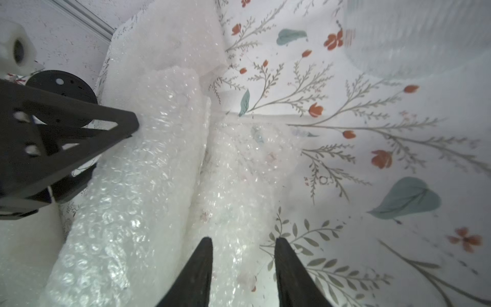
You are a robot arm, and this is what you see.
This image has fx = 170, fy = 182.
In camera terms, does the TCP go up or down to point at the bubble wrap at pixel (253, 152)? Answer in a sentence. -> Head up to aim at the bubble wrap at pixel (253, 152).
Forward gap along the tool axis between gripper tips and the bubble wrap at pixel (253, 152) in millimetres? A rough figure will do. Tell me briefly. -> Something like 84 mm.
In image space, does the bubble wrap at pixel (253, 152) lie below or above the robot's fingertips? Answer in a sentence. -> In the photo, the bubble wrap at pixel (253, 152) is above the robot's fingertips.
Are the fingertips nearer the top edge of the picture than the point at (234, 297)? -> Yes.
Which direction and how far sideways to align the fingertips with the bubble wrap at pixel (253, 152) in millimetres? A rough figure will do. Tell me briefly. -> Estimate: 8 mm to the right.
